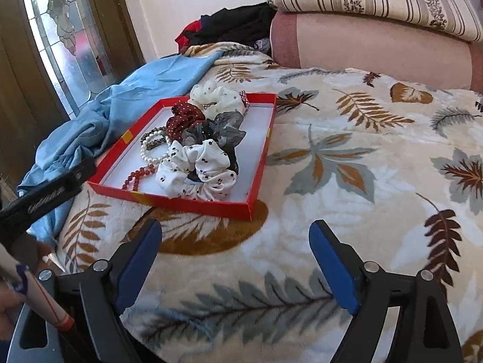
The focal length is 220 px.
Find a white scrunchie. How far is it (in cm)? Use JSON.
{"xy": [208, 158], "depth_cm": 22.0}
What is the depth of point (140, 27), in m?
1.03
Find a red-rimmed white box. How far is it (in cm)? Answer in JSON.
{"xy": [122, 160], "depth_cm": 35.3}
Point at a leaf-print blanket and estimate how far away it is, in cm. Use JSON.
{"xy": [411, 172], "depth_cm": 22.8}
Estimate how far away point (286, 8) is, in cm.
52.8
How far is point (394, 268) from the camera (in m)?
0.15
